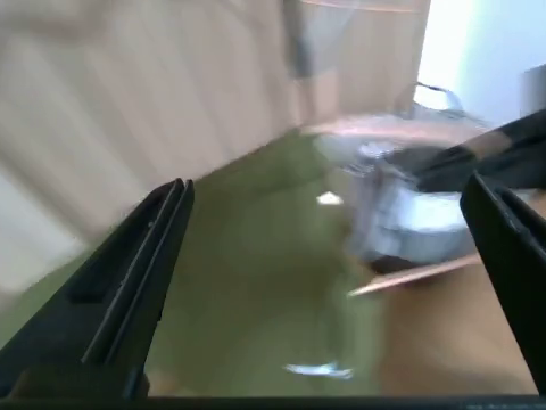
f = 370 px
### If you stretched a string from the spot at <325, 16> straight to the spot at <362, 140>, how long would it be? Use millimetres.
approx. 363 millimetres

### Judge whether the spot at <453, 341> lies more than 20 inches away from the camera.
yes

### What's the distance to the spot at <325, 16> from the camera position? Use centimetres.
approx. 91.6 centimetres

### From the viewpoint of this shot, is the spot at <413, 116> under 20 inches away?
no

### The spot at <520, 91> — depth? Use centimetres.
approx. 122.9 centimetres

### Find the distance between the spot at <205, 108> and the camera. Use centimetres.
approx. 80.7 centimetres

